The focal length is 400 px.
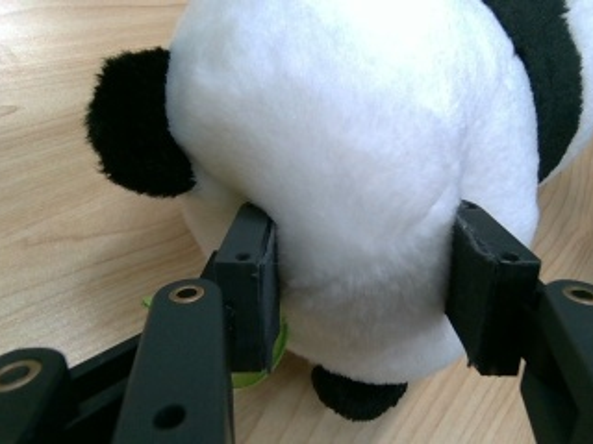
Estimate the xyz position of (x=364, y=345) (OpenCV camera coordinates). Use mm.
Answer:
(17, 32, 102)

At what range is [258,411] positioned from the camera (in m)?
0.142

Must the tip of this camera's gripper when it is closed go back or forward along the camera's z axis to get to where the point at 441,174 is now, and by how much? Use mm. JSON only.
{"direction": "back", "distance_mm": 25}

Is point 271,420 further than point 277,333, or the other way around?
point 271,420

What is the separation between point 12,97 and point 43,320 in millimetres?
97

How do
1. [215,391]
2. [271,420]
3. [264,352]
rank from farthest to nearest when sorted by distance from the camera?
[271,420]
[264,352]
[215,391]

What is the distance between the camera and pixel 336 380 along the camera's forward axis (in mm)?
132

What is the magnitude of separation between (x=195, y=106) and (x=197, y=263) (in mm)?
85

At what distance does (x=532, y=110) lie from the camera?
0.341 feet

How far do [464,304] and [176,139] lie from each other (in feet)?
0.249

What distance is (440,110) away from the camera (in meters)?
0.083

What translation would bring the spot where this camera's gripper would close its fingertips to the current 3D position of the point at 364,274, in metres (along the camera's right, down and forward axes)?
(0.000, 0.010, -0.018)

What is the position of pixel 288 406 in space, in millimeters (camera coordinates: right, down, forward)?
(-3, 68, 147)

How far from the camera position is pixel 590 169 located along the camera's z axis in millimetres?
361

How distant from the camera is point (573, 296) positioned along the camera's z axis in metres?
0.067

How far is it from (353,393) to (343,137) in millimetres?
87

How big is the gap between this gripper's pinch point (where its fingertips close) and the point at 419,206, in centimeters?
2.8

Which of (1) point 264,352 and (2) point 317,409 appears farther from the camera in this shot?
(2) point 317,409

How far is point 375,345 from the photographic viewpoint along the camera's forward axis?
0.333 feet

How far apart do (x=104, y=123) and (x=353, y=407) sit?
108 mm

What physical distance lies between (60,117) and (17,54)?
38 millimetres

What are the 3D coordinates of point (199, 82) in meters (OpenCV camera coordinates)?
(-0.021, -0.030, 0.089)

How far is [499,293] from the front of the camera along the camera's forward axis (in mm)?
71

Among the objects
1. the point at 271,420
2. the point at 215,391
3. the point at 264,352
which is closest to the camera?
the point at 215,391

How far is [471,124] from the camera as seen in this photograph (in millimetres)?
90

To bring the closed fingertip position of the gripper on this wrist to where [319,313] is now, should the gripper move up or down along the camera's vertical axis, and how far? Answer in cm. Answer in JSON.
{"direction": "down", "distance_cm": 2.1}

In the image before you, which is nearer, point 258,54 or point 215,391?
point 215,391
